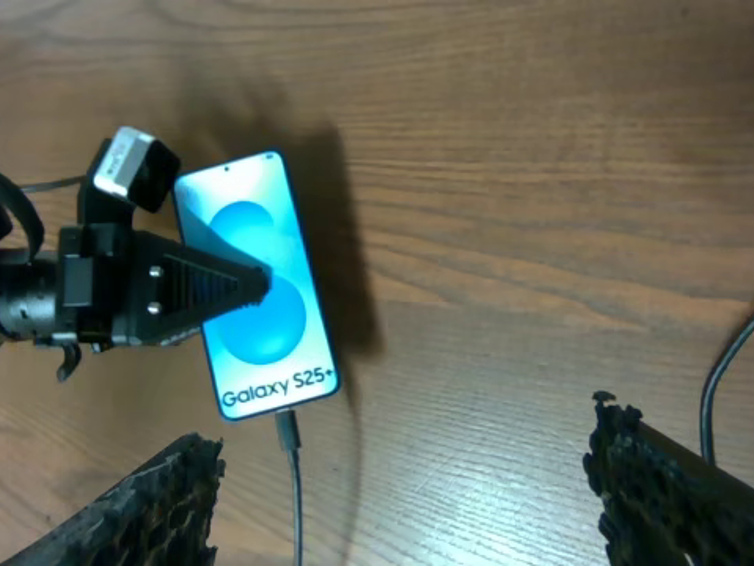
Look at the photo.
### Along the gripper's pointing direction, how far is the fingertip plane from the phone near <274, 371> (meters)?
0.174 meters

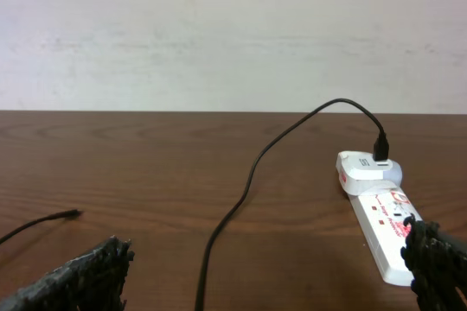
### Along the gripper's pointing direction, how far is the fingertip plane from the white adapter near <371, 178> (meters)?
0.212 meters

